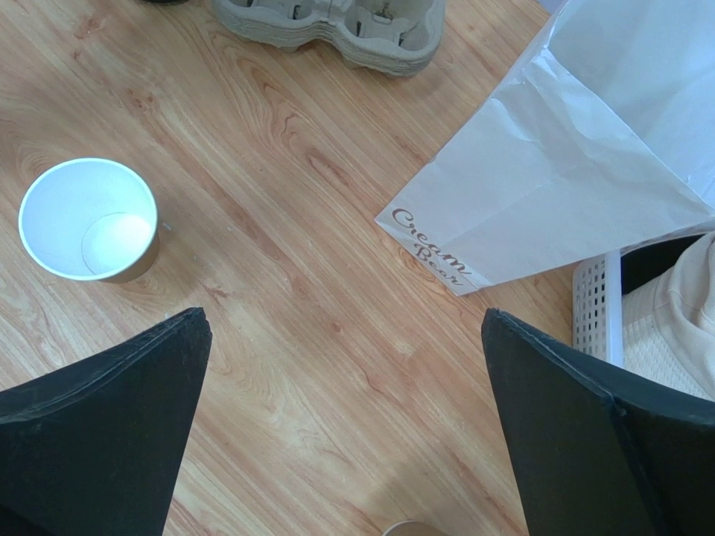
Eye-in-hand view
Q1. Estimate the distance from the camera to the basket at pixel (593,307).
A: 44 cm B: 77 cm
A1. A

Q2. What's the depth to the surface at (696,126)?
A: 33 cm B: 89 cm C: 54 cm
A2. A

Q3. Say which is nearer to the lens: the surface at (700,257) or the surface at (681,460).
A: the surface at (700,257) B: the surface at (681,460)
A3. B

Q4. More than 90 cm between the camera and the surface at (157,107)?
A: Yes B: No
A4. B

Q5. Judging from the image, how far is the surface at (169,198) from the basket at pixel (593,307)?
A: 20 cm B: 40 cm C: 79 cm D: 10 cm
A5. B

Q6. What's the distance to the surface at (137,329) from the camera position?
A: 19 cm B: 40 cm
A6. B

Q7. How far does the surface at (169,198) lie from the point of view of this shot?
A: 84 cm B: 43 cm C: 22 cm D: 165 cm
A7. B

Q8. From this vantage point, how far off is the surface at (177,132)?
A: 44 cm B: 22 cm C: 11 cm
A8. A

